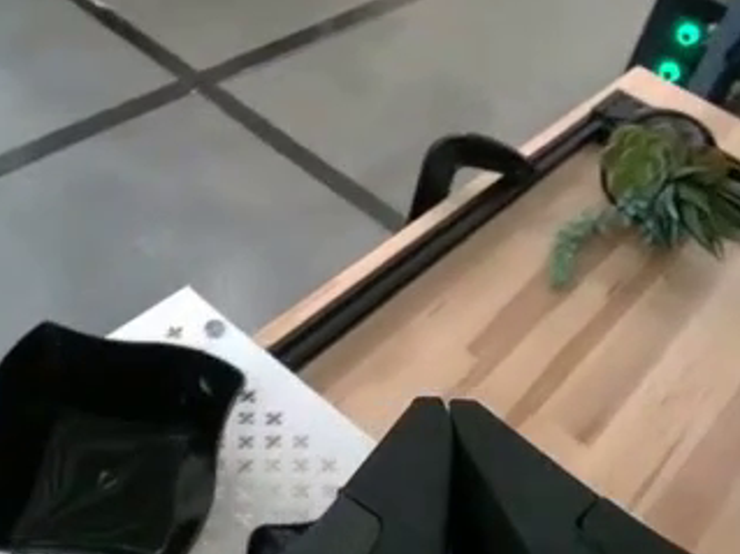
> I need to know which of the point at [625, 193] and the point at [657, 40] is farther from the camera.
The point at [657, 40]
> I need to know which of the point at [281, 295] and the point at [402, 73] is farther from the camera.
The point at [402, 73]
> distance from camera to the point at [256, 200]? Report lengths in m.
1.96m
> The point at [281, 235] is how far from the camera? Report lengths in m.
1.88m
> Camera-to-point at [295, 223] range? Report lengths in m.
1.92m
> I want to know how far the point at [657, 40] is from the point at [281, 235]. Report lengths in m.
1.21m
> Measure the point at [402, 73] to the point at [625, 193], straight line. Report lengths in m.
1.94m
